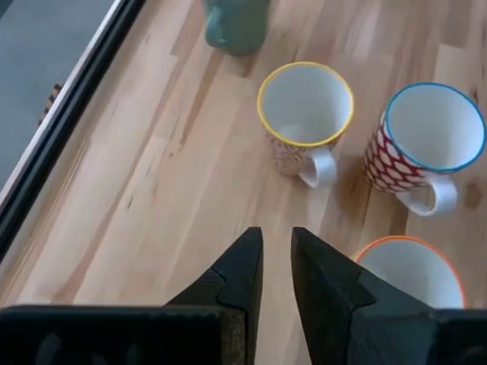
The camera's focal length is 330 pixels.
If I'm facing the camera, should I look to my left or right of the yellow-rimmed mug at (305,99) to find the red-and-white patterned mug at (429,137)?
left
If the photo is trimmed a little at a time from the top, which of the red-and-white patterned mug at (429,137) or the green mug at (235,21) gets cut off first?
the green mug
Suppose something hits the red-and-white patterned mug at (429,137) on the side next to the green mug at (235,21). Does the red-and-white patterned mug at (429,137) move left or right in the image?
right
